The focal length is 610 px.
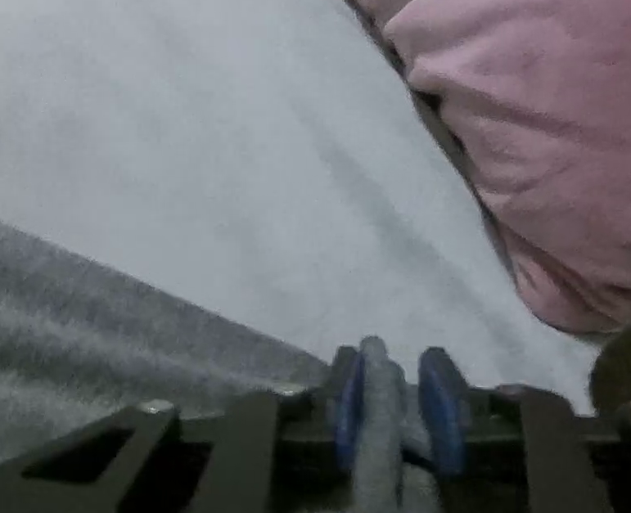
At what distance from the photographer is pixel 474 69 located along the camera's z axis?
238 mm

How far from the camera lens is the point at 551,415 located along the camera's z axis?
8.4 cm

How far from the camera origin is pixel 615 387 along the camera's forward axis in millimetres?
140

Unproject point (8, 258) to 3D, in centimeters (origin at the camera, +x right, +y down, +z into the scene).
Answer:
(-7.4, 0.1, 13.3)

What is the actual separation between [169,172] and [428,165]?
0.112m

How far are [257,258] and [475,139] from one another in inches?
4.32

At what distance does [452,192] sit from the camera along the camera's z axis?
0.248m

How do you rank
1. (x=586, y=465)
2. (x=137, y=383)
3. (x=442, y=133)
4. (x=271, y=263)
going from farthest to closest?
(x=442, y=133)
(x=271, y=263)
(x=137, y=383)
(x=586, y=465)

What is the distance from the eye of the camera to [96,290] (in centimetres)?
13.6

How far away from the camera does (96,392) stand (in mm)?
125

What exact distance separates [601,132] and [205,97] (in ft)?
0.533

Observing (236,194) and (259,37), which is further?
(259,37)

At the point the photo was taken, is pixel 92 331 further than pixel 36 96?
No

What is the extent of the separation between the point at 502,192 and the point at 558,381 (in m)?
0.078

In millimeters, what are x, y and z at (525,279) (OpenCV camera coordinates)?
(77, 9, 215)

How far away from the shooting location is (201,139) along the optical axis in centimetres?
23.0

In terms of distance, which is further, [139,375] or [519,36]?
[519,36]

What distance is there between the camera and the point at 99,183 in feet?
0.647

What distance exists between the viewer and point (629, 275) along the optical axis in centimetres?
18.6

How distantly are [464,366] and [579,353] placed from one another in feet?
0.161

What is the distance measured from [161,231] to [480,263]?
11.4cm

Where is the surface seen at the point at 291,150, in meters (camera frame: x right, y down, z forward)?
(-0.010, -0.042, 0.240)

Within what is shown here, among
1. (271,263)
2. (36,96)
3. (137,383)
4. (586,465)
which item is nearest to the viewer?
(586,465)
